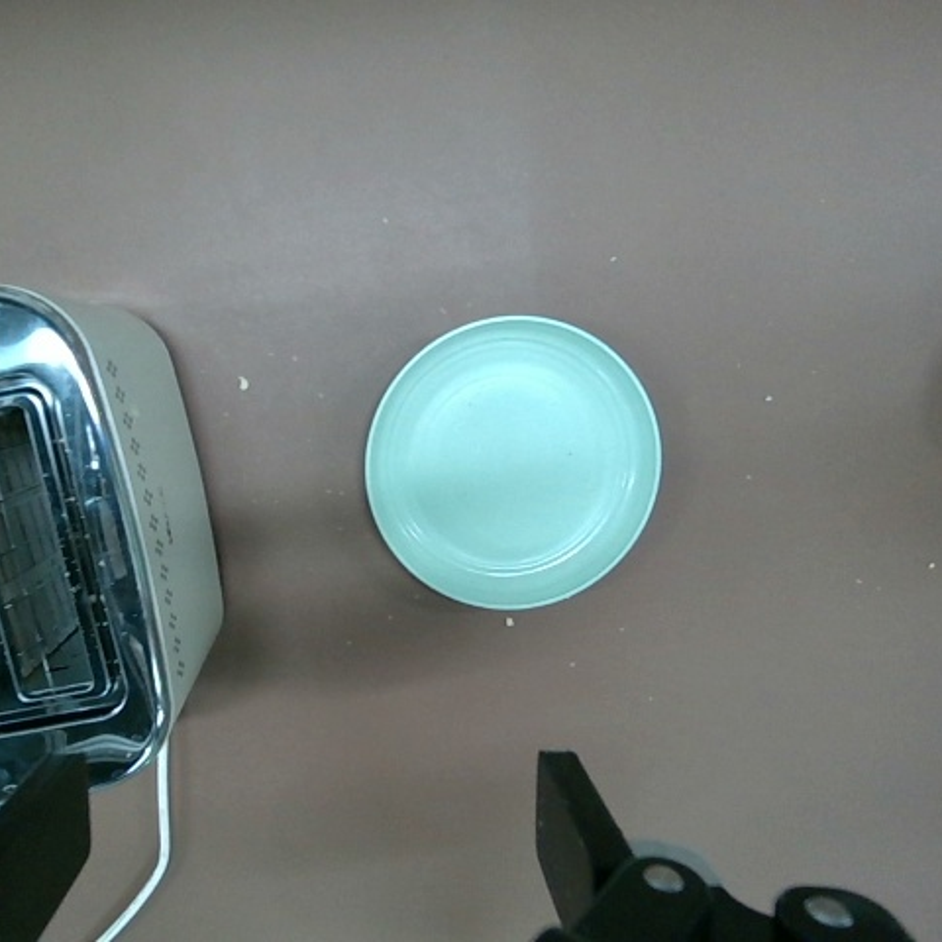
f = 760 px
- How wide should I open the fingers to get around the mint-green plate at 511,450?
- approx. 19.9 cm
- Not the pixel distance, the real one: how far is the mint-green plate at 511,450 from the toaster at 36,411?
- approx. 31.1 cm
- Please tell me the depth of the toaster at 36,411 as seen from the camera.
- approx. 34.1 cm
